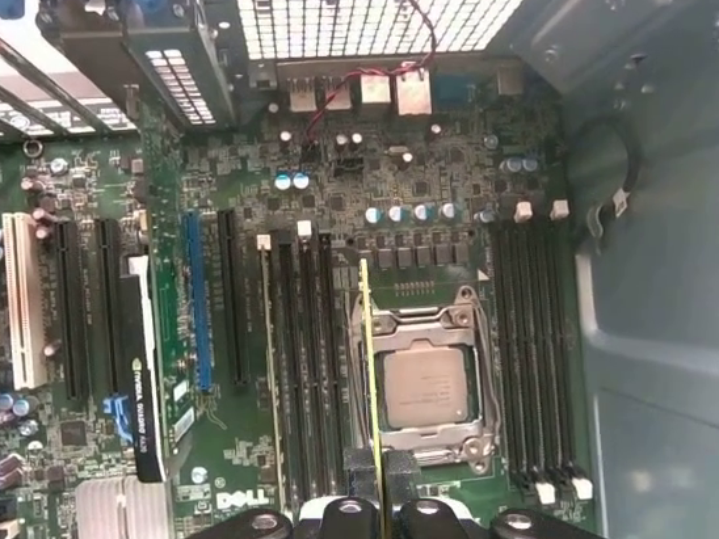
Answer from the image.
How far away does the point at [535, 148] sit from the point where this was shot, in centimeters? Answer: 29.2 centimeters, roughly.
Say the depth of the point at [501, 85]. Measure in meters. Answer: It's 0.265 meters away.
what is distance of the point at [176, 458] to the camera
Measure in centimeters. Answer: Approximately 21.6 centimeters.
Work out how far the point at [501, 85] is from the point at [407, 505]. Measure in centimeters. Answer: It's about 21.9 centimeters.
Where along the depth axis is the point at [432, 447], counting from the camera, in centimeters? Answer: Roughly 27.4 centimeters from the viewpoint.
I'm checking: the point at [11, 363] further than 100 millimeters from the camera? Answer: yes
